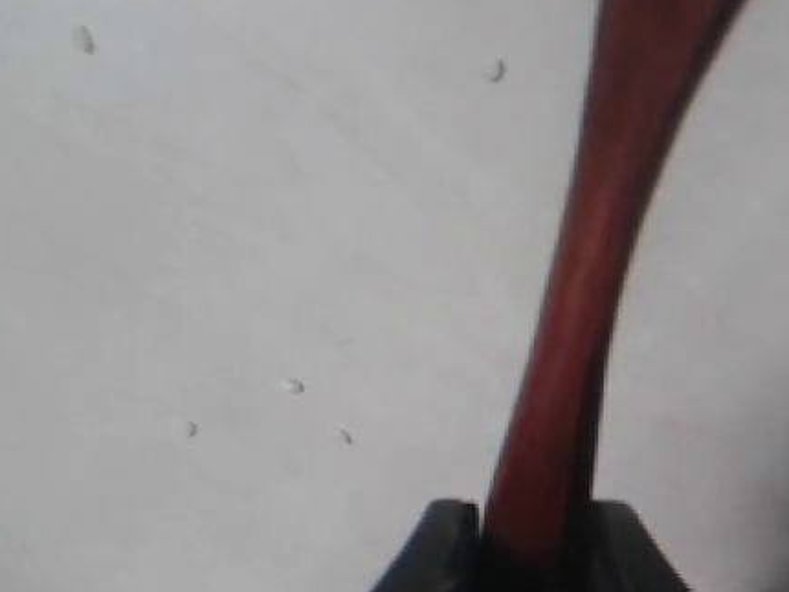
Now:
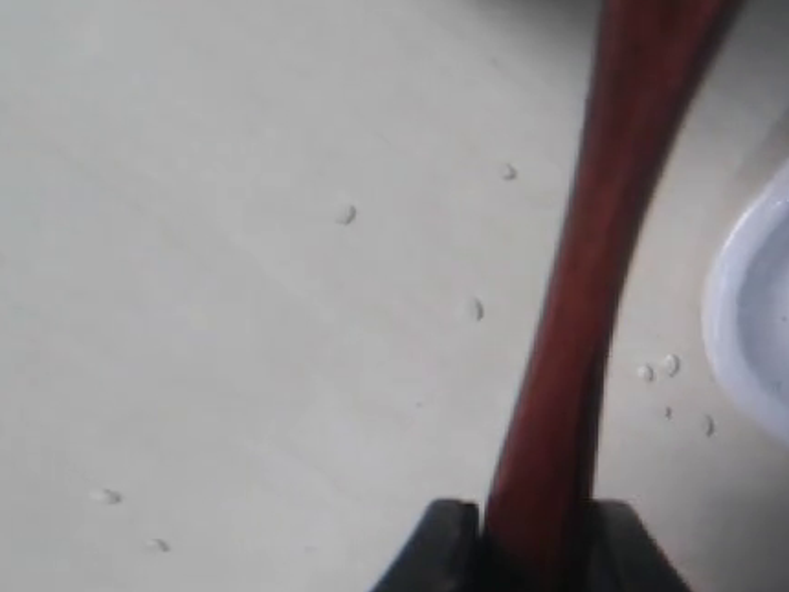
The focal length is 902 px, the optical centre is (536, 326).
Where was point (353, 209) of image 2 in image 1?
[503, 65]
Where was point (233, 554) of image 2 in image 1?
[414, 449]
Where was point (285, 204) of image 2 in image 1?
[429, 64]
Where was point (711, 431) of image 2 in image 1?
out of view
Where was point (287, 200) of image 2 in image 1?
[430, 60]
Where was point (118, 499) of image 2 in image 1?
[304, 390]
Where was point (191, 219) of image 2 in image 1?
[340, 90]
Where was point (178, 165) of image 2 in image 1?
[322, 32]
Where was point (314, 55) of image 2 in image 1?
out of view
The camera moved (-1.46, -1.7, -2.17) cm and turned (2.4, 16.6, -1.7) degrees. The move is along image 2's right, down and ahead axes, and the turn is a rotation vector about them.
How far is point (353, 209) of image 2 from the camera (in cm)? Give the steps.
Match in image 1: (503, 65)
Lens distortion: small
With the camera's turn undone = (503, 65) rotated by (-2.4, -16.6, 1.7) degrees = (241, 88)
Parallax in y = 88 - 209 = -121 px
Pixels from centre = 88 - 326 = -238 px
Depth = (focal length × move down - pixels from centre × move ahead) / parallax = (902 × (-1.7) - (-238) × (-2.17)) / (-121) = (-1533.4 - 516.46) / (-121) = -2049.86 / (-121) = 16.9 cm
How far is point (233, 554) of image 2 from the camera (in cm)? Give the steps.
Match in image 1: (414, 449)
Lens distortion: small
With the camera's turn undone = (414, 449) rotated by (-2.4, -16.6, 1.7) degrees = (122, 492)
Parallax in x = 122 - 233 = -111 px
Pixels from centre = 122 - 536 = -414 px
Depth = (focal length × move right - pixels from centre × move ahead) / parallax = (902 × (-1.46) - (-414) × (-2.17)) / (-111) = (-1316.92 - 898.38) / (-111) = -2215.3 / (-111) = 20.0 cm
